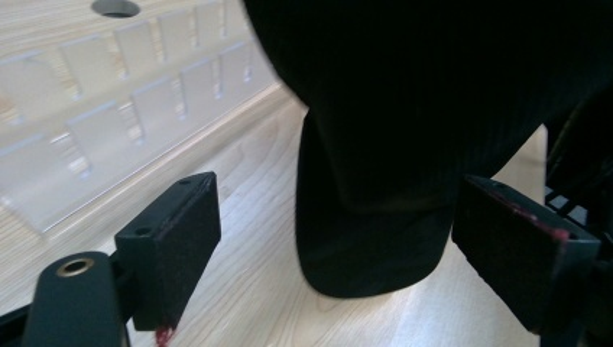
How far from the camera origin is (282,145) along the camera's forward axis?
0.28m

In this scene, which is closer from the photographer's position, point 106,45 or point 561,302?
point 561,302

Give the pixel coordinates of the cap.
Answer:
(376, 217)

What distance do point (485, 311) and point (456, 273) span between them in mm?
31

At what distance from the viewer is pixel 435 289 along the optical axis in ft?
0.74

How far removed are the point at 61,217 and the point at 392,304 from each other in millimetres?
221

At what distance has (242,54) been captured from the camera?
0.26 meters

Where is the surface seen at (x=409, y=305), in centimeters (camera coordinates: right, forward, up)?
(7.0, 21.4, -9.0)

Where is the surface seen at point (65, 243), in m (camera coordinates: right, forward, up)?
(-0.147, 0.188, -0.042)

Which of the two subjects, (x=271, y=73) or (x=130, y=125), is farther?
(x=271, y=73)

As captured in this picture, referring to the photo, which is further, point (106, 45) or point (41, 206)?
point (106, 45)

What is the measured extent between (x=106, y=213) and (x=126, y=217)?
0.044ft

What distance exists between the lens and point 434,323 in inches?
8.27

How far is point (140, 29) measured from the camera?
229mm

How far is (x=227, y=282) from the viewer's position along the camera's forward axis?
19.6 centimetres

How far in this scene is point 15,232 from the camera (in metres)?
0.18

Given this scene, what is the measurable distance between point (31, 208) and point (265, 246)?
13.5 centimetres

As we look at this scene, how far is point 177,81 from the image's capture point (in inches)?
8.47
